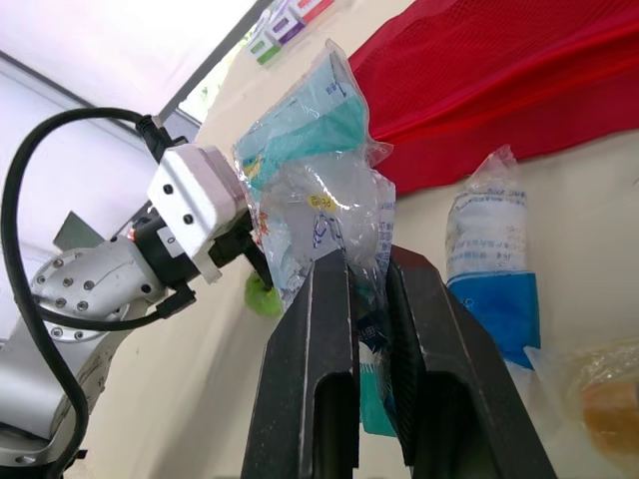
the surface at [166, 206] vs the surface at [580, 59] nearer: the surface at [580, 59]
the surface at [580, 59]–the surface at [271, 307] distance: 227 millimetres
camera-nearest of the surface at [486, 77] and the surface at [271, 307]: the surface at [486, 77]
